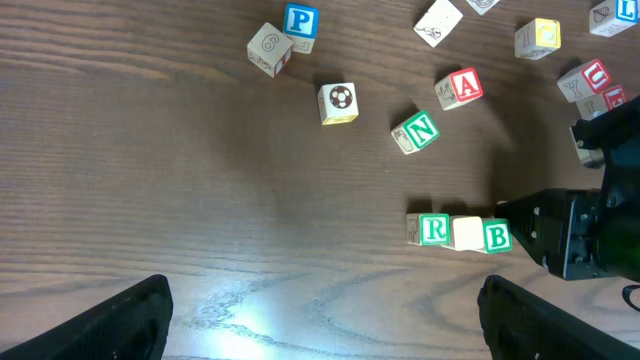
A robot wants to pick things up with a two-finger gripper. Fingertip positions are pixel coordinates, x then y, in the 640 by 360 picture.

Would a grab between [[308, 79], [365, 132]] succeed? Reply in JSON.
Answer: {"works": true}

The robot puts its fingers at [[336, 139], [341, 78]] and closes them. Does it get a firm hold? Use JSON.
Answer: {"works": true}

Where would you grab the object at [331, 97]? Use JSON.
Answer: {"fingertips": [[307, 110], [360, 105]]}

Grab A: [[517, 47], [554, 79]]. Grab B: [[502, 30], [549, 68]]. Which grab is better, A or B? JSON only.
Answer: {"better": "B", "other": "finger_hits_object"}

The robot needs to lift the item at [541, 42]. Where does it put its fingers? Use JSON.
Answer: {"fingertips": [[516, 20], [547, 65]]}

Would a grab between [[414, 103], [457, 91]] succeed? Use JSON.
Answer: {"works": false, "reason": "finger_hits_object"}

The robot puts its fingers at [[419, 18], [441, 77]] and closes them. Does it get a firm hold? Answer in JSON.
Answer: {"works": false, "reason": "finger_hits_object"}

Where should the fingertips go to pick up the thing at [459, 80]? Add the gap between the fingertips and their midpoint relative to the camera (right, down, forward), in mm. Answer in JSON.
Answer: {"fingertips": [[444, 60], [458, 126]], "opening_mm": 71, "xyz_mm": [136, -91, 339]}

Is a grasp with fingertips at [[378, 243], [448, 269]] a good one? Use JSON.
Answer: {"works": false, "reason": "slips"}

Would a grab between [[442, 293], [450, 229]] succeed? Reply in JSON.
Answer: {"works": false, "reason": "slips"}

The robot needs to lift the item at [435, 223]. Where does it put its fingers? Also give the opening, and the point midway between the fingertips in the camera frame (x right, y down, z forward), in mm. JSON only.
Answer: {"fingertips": [[419, 251], [425, 204]], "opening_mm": 46, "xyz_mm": [100, 47, 324]}

